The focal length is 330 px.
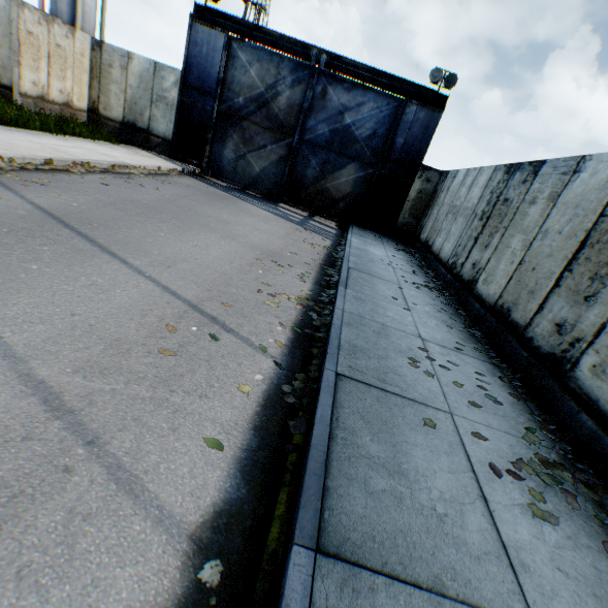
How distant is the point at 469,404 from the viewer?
3854 mm

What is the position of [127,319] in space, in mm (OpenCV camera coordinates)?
(-1905, 171, 3638)

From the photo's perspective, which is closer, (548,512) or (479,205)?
(548,512)

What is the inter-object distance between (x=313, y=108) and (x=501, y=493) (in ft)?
51.0

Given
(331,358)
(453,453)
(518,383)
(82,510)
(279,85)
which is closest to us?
(82,510)

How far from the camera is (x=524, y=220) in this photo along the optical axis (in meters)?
6.37

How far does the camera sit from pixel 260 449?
2610 millimetres

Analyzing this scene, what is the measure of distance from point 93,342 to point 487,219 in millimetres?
8519

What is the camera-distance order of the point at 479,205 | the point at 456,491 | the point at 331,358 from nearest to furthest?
1. the point at 456,491
2. the point at 331,358
3. the point at 479,205

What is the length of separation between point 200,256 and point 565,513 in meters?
5.91

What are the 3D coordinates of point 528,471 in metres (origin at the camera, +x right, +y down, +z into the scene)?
(2.10, 1.57, 3.00)

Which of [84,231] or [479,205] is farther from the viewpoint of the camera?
[479,205]

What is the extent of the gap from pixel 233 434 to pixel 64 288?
106 inches

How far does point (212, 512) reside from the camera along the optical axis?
2.07 metres

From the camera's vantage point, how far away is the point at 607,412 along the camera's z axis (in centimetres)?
340

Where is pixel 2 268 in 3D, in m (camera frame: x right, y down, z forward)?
(-3.33, -0.38, 3.78)

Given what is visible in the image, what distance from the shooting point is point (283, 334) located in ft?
14.4

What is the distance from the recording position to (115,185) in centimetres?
877

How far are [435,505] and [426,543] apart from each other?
1.13 feet

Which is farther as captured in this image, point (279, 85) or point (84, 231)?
point (279, 85)

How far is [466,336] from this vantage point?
6105 mm

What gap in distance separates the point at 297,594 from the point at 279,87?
16.7 m

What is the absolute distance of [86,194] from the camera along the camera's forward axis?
23.8 ft
